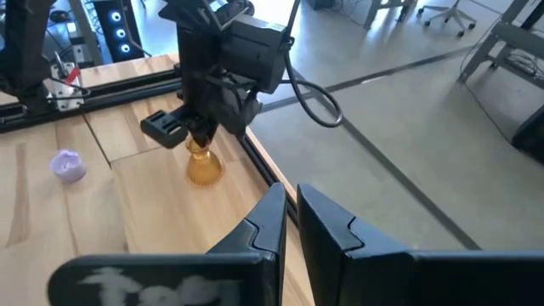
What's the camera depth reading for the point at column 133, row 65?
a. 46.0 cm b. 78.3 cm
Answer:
b.
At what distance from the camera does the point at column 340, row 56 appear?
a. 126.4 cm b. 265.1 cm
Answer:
b.
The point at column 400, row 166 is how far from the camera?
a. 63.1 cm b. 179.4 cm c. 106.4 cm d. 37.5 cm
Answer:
b.
